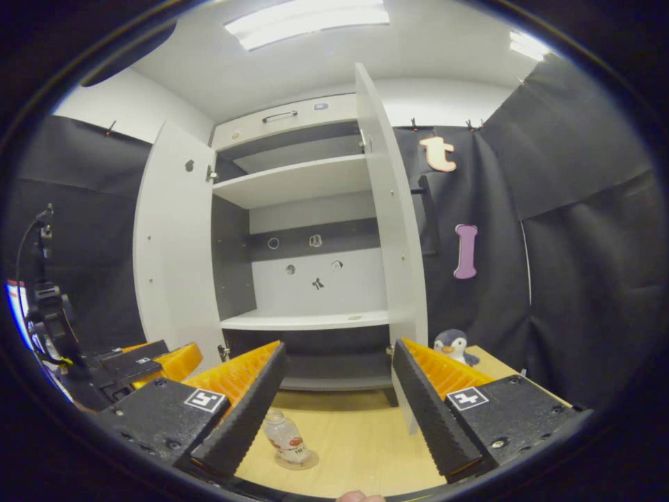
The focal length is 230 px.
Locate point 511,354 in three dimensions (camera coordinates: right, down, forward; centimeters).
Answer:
(105.3, 68.5, 86.9)

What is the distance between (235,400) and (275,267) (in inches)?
31.52

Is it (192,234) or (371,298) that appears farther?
(371,298)

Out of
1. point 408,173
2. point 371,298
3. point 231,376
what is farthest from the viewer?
point 408,173

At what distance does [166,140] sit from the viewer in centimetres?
36.3

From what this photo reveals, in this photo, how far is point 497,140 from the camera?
837 millimetres

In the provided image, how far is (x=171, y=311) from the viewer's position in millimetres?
393

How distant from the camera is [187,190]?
18.61 inches

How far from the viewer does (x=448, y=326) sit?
0.983 meters

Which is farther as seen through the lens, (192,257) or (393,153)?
(192,257)

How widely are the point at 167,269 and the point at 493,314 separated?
1381 mm

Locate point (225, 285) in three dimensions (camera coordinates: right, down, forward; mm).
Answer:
(-348, 123, 646)

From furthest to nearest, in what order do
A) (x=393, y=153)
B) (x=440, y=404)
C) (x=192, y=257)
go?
(x=192, y=257), (x=393, y=153), (x=440, y=404)

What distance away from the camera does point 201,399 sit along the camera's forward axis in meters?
0.059

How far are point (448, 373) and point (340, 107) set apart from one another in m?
0.734

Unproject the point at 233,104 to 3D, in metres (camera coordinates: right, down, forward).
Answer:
(-0.918, -1.516, 1.462)

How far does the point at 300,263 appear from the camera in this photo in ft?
2.749

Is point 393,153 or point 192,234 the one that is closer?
point 393,153

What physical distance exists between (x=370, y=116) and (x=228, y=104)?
1.953 metres

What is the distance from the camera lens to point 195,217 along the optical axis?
51.3 cm

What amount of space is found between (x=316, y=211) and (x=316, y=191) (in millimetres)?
107

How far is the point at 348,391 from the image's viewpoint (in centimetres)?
65.8

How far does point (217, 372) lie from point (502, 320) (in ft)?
4.373
